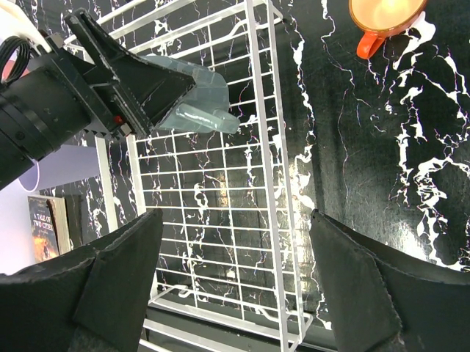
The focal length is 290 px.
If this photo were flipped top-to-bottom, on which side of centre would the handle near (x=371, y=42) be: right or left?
right

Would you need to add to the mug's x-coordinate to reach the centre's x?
no

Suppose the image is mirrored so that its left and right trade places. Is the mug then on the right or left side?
left

